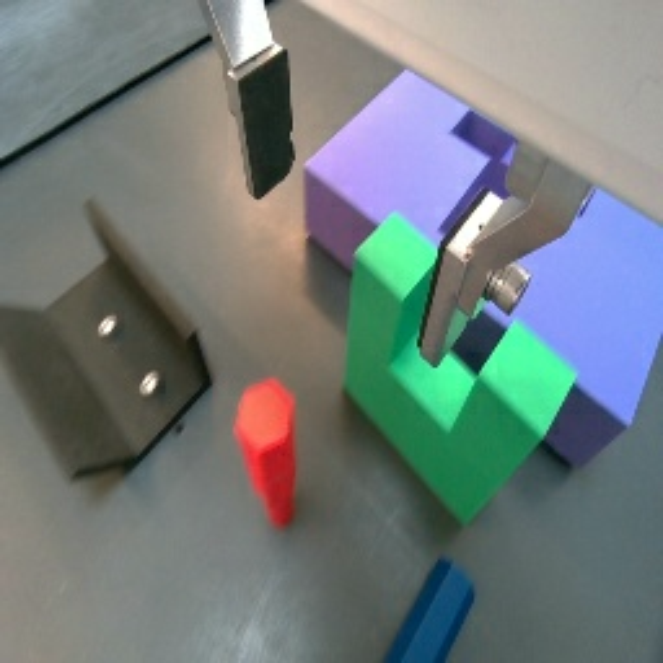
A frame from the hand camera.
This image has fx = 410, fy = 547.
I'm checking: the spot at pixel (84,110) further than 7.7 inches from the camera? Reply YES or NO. YES.
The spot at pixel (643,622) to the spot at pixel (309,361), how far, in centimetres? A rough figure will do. Looks like 22 centimetres.
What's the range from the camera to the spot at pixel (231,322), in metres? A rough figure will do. The camera is 0.29 metres from the spot at pixel (231,322).
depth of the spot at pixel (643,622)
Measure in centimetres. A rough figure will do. It's 22 centimetres away.
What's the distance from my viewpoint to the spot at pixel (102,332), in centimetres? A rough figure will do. Roughly 27 centimetres.
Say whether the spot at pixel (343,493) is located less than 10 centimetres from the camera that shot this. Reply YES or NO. NO.
